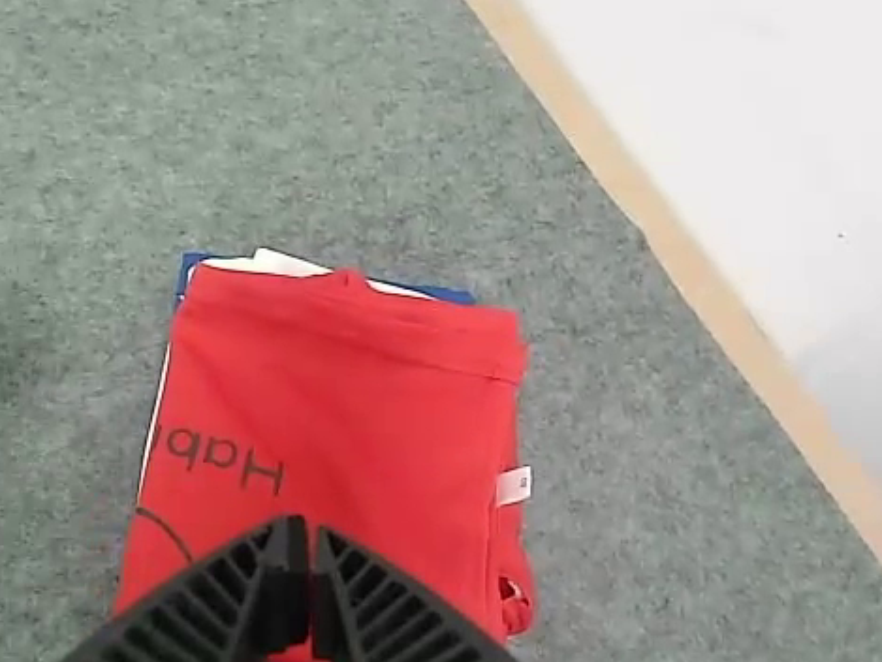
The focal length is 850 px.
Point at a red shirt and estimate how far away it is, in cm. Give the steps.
Position in the image: (333, 424)
Opposite edges: (150, 425), (515, 455)
Size in pixels = sqrt((515 - 150)^2 + (455 - 425)^2) = 366 px
True size ≈ 15.1 cm
Depth = focal length * true size / size in pixels = 850 * 15.1 / 366 = 35.1 cm
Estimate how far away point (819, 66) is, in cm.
44.1
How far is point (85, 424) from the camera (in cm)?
37.0
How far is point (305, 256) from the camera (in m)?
0.442
